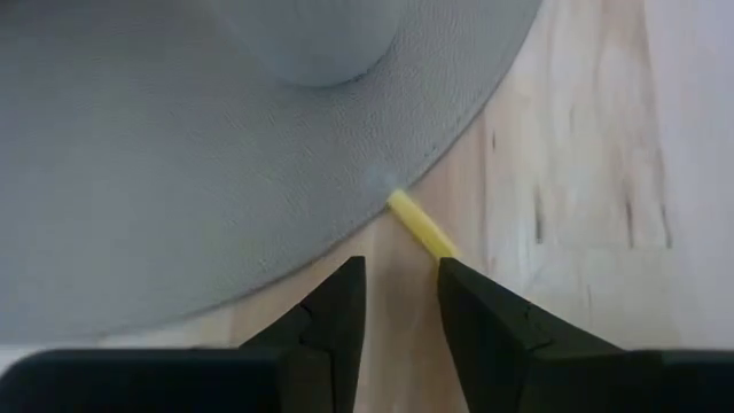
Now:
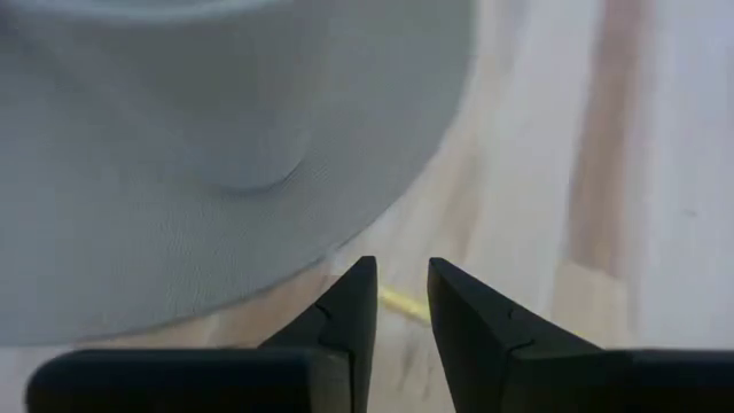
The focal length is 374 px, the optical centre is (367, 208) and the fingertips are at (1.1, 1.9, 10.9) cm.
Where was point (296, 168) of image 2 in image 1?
[390, 46]
